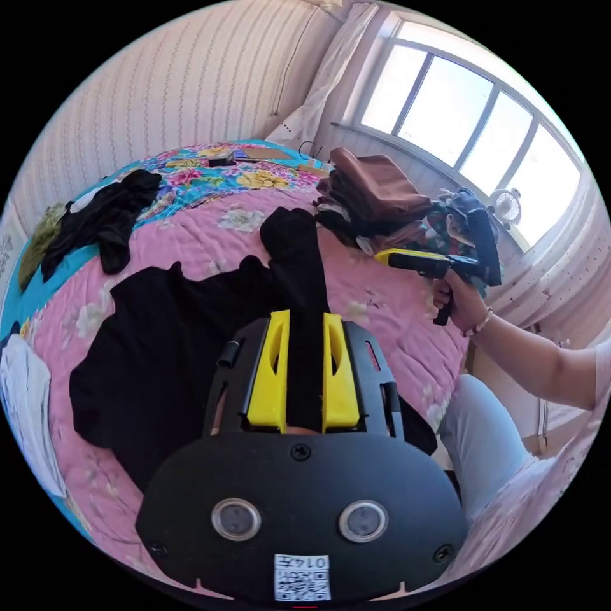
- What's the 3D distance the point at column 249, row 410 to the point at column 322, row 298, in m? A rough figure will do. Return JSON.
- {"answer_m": 0.29}
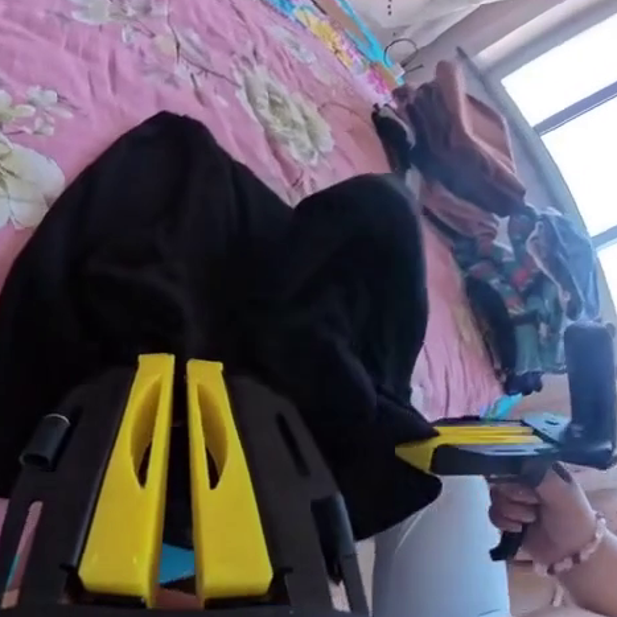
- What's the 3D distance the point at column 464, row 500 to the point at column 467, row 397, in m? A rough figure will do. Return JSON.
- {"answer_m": 0.17}
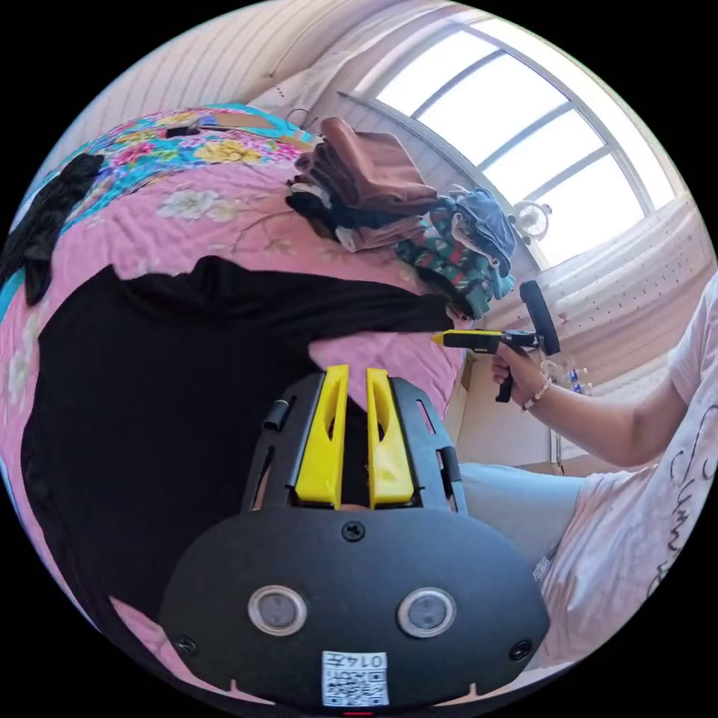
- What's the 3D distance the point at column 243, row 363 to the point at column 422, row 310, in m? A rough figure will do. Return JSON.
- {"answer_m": 0.41}
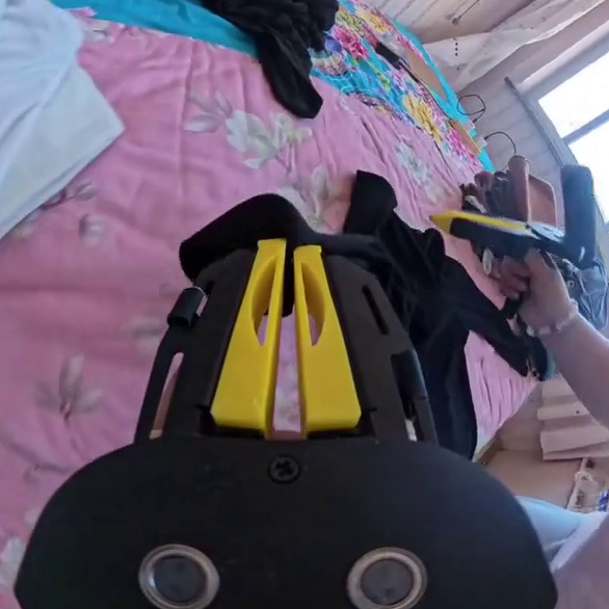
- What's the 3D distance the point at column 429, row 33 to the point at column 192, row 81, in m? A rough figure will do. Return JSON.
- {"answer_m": 1.99}
